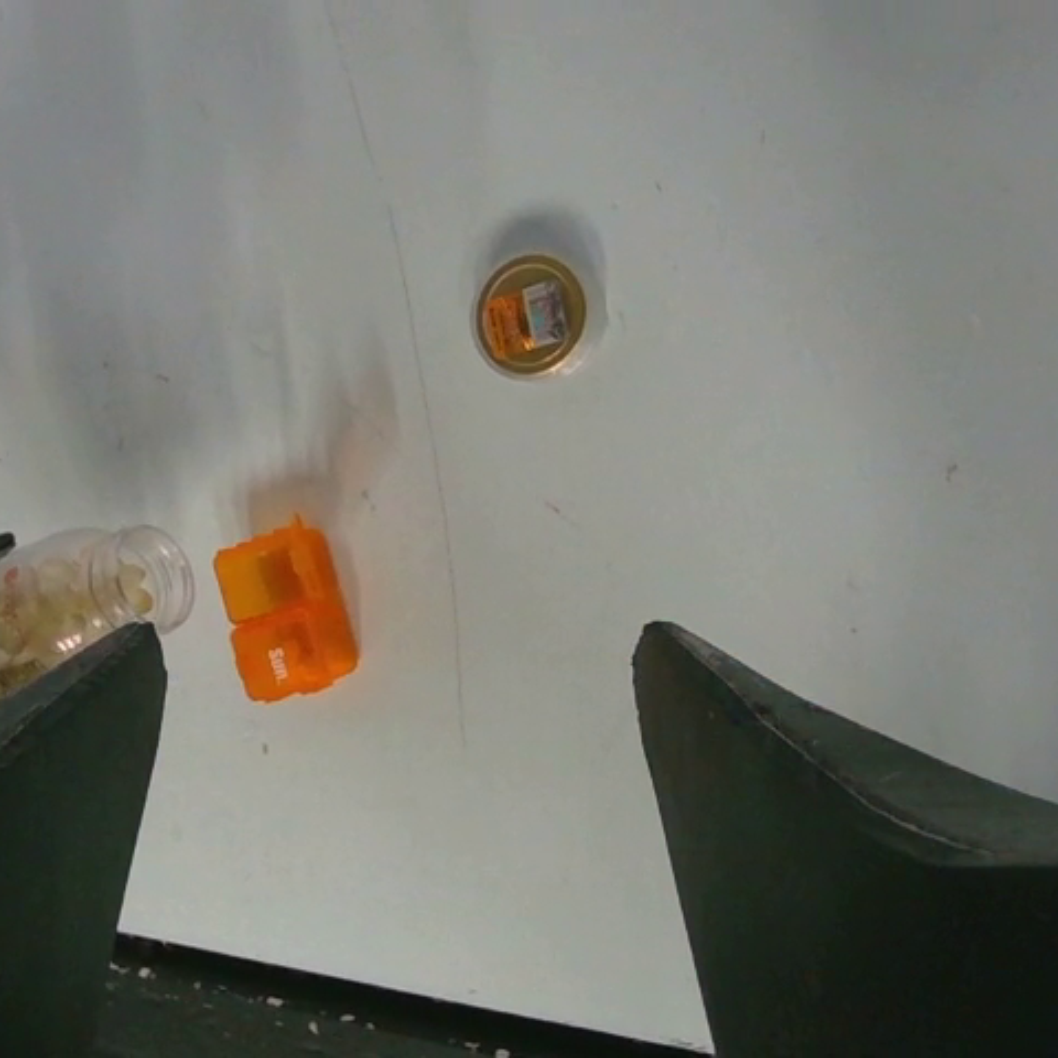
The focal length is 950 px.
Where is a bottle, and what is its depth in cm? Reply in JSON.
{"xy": [27, 607], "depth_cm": 30.4}
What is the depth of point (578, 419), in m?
0.296
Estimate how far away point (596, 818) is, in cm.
30.5
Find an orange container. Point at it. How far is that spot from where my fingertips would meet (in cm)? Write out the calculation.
Where the fingertips would meet: at (398, 642), depth ≈ 14.9 cm
Orange container: at (294, 640), depth ≈ 33.5 cm
Ahead = object depth - fingertip depth = 33.5 - 14.9 = 18.6 cm
Right of the fingertips ≈ -3.8 cm
Down from the fingertips ≈ 2.1 cm
Straight-line distance = √(ahead² + right² + down²) = √(18.6² + (-3.8)² + 2.1²) = 19.1 cm
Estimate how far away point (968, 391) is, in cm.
24.0
